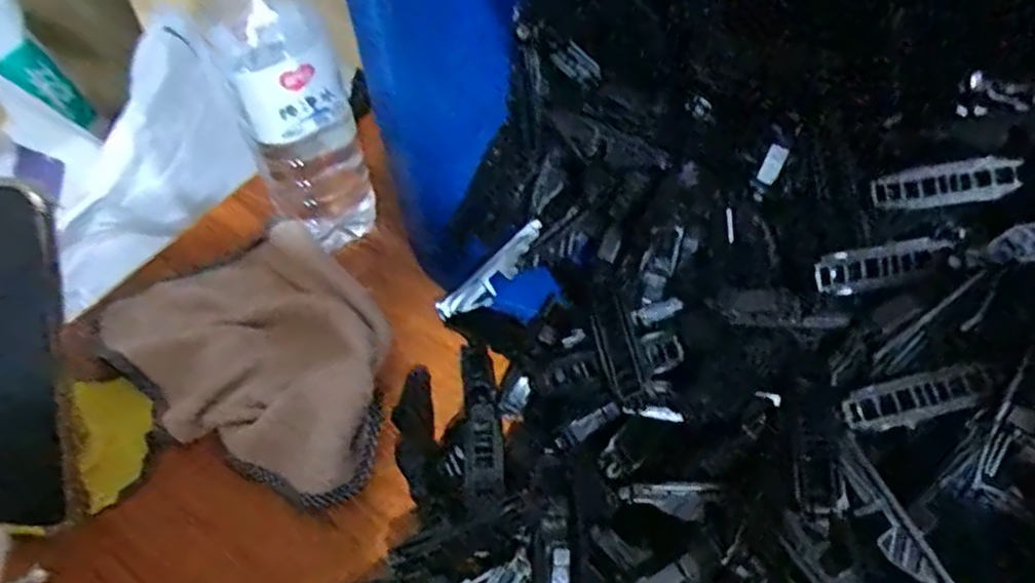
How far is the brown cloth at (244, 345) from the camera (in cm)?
41.6
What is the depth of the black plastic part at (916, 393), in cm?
32.8
